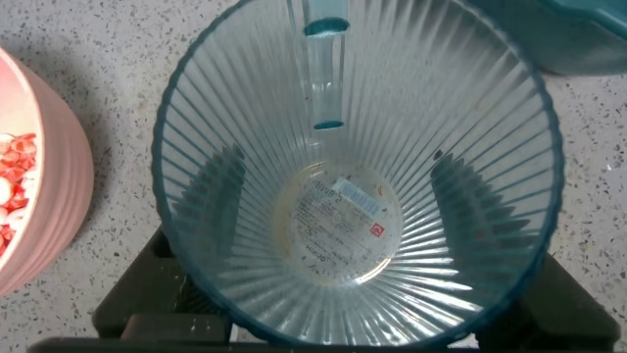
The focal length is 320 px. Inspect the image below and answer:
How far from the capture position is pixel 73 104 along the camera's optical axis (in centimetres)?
21.7

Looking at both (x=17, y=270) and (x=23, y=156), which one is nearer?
(x=17, y=270)

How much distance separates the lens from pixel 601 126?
19.1cm

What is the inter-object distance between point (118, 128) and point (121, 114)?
0.010 meters

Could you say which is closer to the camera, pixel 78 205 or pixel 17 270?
pixel 17 270

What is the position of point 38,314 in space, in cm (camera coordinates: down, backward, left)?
(8.8, -20.0, 17.1)

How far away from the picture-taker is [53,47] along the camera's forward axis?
224 mm

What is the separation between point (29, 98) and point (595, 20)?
0.773ft

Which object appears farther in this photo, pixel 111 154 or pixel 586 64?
pixel 111 154

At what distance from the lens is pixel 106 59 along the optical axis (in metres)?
0.220

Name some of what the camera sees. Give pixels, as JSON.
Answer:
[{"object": "solid", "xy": [12, 181]}]

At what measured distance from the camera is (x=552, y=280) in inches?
2.82

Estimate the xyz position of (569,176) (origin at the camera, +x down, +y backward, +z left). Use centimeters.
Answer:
(0.1, -18.8, -15.7)

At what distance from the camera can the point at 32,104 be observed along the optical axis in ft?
0.452

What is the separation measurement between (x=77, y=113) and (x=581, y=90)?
0.329m

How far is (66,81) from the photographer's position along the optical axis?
0.720 ft

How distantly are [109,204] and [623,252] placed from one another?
0.314 meters

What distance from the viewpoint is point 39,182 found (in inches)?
5.27
